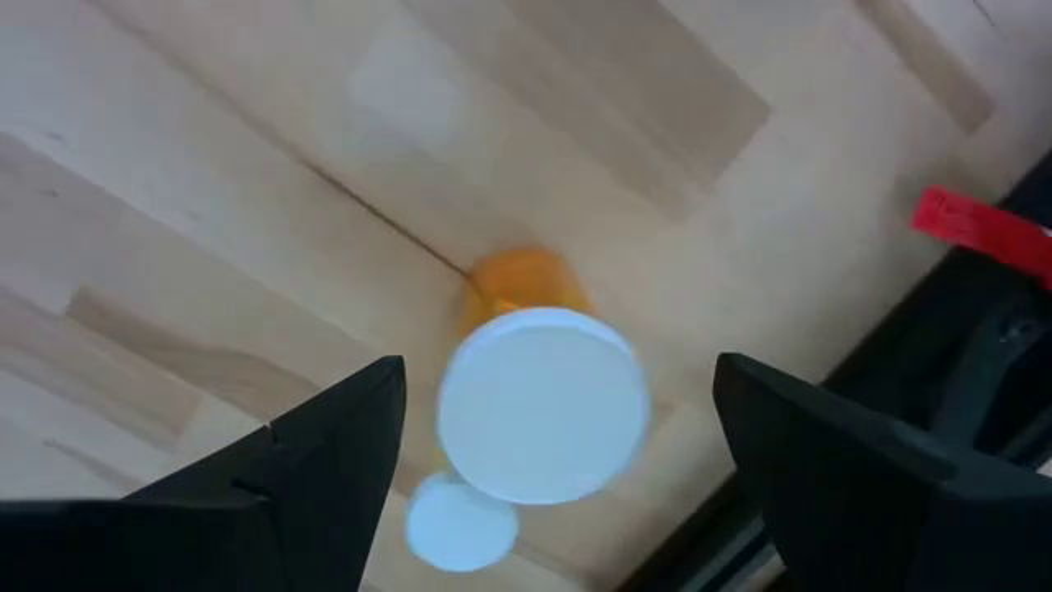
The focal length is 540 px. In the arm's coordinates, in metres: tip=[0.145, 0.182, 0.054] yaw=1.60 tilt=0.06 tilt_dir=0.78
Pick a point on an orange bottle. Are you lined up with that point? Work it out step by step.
Orange bottle: pixel (543, 395)
Going straight down, the gripper lands at: (575, 382)
Offset right in the image ≈ -0.007 m
Offset up in the image ≈ -0.001 m
Image right, in the arm's axes = (cos(yaw), sin(yaw)) = (cos(1.60), sin(1.60)) = (-0.029, 1.000)
Image up, in the arm's axes = (-sin(yaw), cos(yaw)) = (-1.000, -0.029)
Move = offset right × image right + offset up × image up = -0.007 × (-0.029, 1.000) + (-0.001) × (-1.000, -0.029) = (0.001, -0.007) m
Target = tip + move = (0.145, 0.182) + (0.001, -0.007) = (0.146, 0.175) m
Distance to move = √(0.001² + (-0.007)²) = 0.007 m
Lined up (within 0.02 m)? 0.007 < 0.02, so yes
